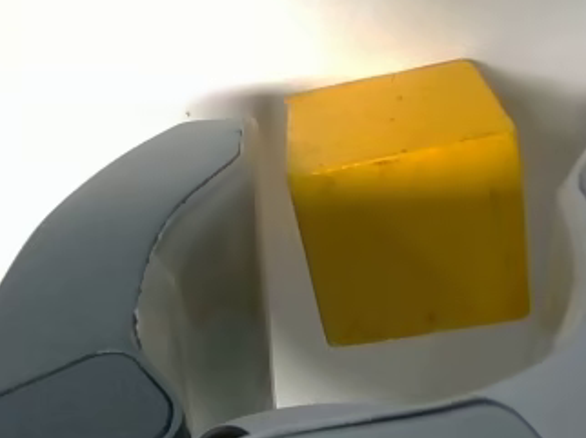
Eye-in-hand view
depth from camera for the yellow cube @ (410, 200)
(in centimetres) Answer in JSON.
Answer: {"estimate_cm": 12.3}
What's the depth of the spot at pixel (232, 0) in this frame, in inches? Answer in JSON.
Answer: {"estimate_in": 5.8}
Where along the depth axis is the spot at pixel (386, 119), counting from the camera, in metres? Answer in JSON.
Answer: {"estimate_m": 0.134}
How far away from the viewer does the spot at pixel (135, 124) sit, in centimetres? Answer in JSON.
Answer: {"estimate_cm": 16.2}
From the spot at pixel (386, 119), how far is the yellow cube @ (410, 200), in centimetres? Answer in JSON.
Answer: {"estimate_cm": 1.9}
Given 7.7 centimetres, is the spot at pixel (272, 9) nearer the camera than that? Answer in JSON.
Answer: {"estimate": false}
